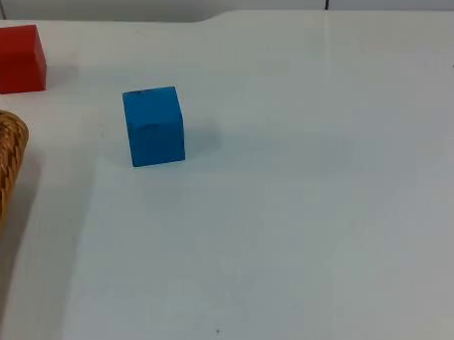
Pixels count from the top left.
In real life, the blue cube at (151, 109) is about 6.7 cm long.
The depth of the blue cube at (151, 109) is 53.3 cm.
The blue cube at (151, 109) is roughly 4.8 cm across.
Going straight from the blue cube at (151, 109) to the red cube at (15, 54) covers 17.6 cm.
